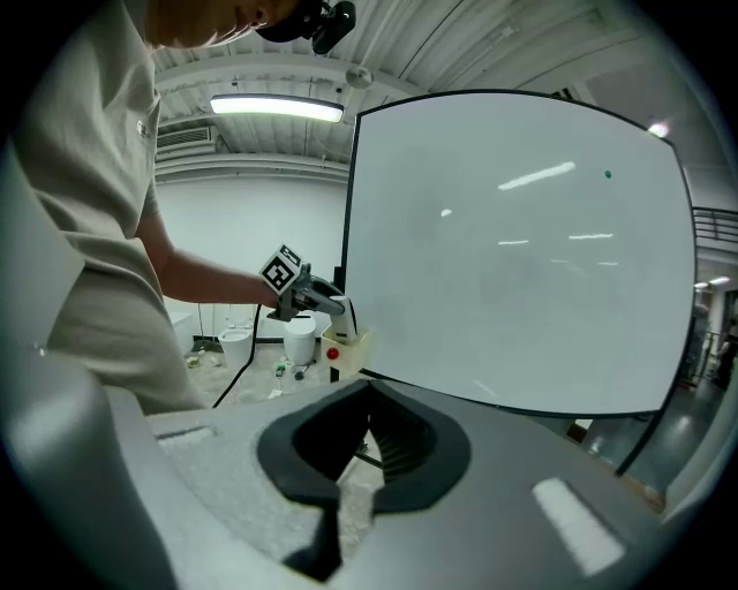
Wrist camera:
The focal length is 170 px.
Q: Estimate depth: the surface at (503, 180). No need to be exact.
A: About 12in
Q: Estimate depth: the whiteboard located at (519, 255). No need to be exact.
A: About 12in
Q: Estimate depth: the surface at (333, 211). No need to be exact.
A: About 98in
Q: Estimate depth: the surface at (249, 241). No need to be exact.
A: About 83in
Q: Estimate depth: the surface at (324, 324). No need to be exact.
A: About 105in
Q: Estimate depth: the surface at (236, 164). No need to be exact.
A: About 63in
